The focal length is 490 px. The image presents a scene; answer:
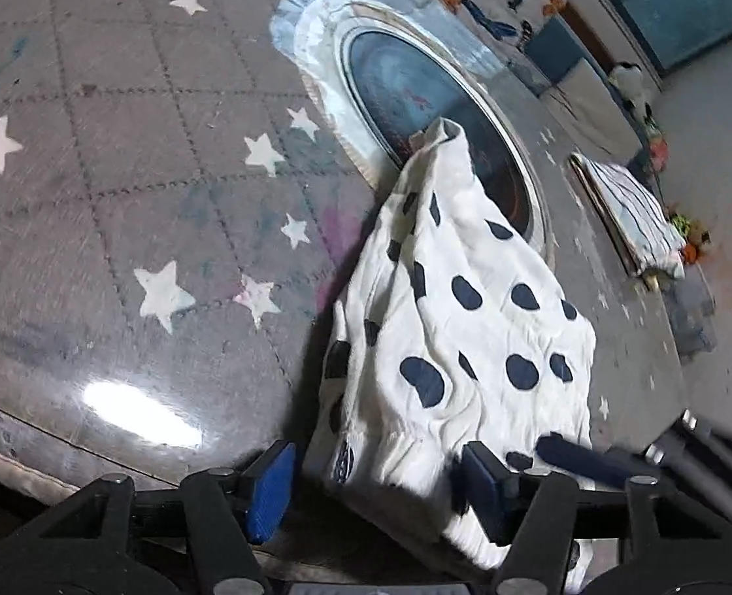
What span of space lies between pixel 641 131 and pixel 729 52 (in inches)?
44.52

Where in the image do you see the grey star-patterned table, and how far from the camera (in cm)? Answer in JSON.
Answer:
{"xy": [50, 149], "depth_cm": 15.1}

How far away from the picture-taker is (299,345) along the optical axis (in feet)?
0.64

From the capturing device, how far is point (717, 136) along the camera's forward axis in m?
2.08

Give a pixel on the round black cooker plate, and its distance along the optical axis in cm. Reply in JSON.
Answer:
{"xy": [423, 95], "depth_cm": 39.8}

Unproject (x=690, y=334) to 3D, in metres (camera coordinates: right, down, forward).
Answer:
(1.328, 0.129, 1.671)

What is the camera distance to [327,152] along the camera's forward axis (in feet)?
0.86

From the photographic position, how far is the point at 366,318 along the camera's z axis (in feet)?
0.65

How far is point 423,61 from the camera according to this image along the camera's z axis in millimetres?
441

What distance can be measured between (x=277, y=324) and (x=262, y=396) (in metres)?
0.03

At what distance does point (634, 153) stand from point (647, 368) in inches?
81.66

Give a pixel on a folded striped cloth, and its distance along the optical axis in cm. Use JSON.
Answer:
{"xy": [632, 207], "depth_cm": 65.6}

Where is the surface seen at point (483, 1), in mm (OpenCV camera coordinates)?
(469, -1226, 1692)

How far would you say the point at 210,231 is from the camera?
189 mm

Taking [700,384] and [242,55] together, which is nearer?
[242,55]

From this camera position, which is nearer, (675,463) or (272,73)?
(675,463)

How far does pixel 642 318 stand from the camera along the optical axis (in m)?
0.61

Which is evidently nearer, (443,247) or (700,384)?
(443,247)

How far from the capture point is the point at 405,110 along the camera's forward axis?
1.188ft

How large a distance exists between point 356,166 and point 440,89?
8.63 inches
